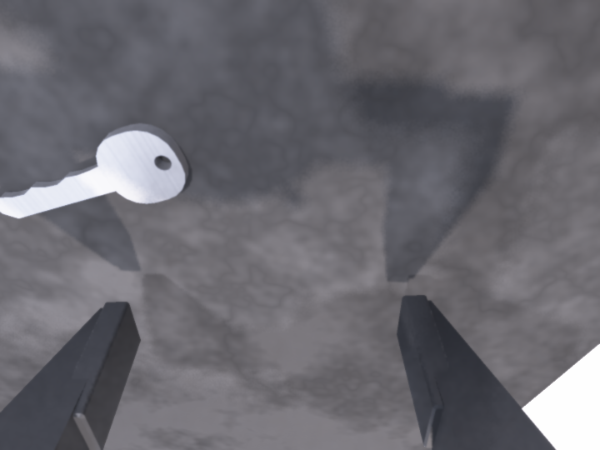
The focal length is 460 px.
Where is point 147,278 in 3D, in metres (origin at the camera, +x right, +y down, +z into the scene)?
(-0.045, 0.016, 0.136)

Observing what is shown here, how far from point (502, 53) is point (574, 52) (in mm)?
14

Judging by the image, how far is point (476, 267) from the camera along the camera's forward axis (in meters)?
0.127

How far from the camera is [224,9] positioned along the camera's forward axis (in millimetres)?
87

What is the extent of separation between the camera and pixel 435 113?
0.324 feet

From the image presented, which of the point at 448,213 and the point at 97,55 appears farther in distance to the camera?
the point at 448,213

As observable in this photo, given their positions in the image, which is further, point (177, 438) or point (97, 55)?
point (177, 438)

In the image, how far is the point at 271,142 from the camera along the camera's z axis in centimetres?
10.5

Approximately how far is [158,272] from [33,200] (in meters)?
0.037

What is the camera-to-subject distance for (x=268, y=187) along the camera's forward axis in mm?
113

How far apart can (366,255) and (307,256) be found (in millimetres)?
16

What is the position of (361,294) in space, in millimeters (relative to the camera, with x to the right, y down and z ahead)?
(18, 20, 136)

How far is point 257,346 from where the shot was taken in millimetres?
155

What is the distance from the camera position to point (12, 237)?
0.128m

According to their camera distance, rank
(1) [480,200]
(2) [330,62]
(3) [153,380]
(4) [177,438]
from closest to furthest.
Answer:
(2) [330,62]
(1) [480,200]
(3) [153,380]
(4) [177,438]

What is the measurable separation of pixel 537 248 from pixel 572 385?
72 millimetres

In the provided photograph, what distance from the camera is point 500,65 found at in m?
0.092
